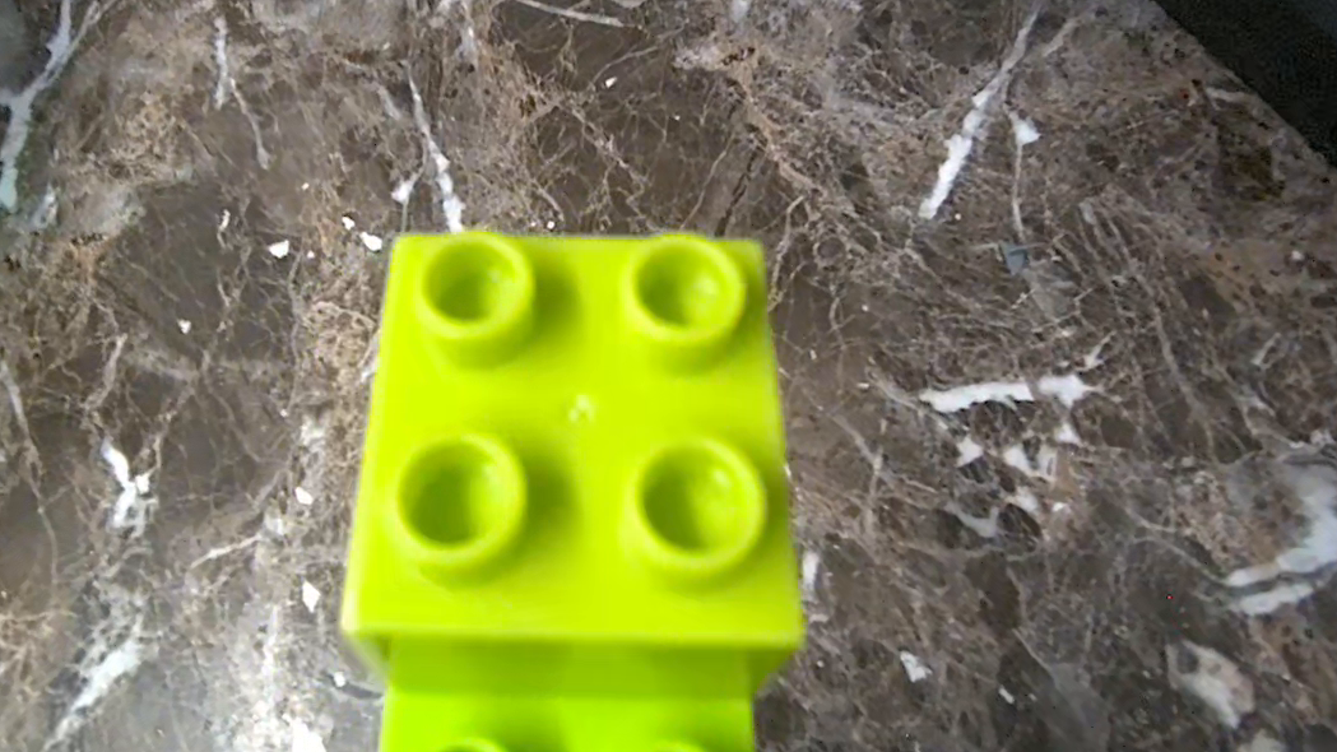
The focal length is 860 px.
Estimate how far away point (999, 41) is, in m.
0.267
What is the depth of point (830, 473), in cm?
21.3
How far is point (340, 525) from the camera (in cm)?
22.7
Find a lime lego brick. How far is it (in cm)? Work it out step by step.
Pixel: (576, 575)
Edges: (377, 665), (779, 665)
Size in the image = 779 - 377 = 402 px
Physical size ≈ 3.0 cm
Depth = focal length * physical size / size in the image = 860 * 3.0 / 402 = 6.4 cm
